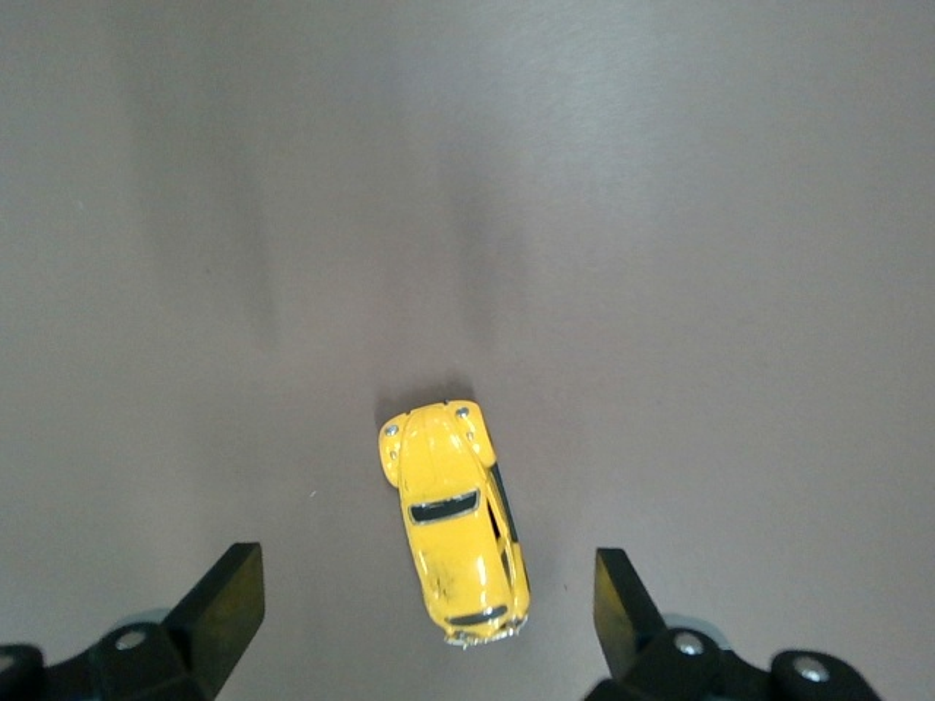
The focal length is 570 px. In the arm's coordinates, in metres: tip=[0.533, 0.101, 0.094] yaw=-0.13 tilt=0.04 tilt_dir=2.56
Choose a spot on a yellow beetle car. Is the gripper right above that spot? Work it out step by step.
Yellow beetle car: pixel (436, 449)
Spot straight below the gripper: (448, 487)
Offset right in the image ≈ -0.005 m
Offset up in the image ≈ 0.015 m
Image right, in the arm's axes = (cos(yaw), sin(yaw)) = (cos(-0.13), sin(-0.13)) = (0.992, -0.130)
Image up, in the arm's axes = (-sin(yaw), cos(yaw)) = (0.130, 0.992)
Move = offset right × image right + offset up × image up = -0.005 × (0.992, -0.130) + 0.015 × (0.130, 0.992) = (-0.003, 0.016) m
Target = tip + move = (0.533, 0.101) + (-0.003, 0.016) = (0.530, 0.117) m
Distance to move = √((-0.003)² + 0.016²) = 0.016 m
Lined up (within 0.02 m)? 0.016 < 0.02, so yes
